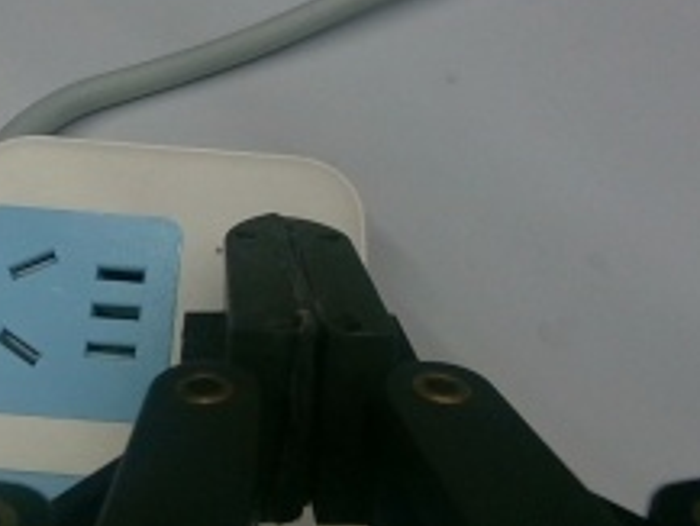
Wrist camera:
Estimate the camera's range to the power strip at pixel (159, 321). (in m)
I'd estimate 0.104 m.
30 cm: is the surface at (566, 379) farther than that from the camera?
Nope.
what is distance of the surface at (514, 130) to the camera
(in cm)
16.6 cm, roughly.
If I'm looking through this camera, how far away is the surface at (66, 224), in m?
About 0.106 m.
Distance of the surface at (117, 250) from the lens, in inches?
It's 4.2 in away.
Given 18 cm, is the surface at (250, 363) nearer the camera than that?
Yep.
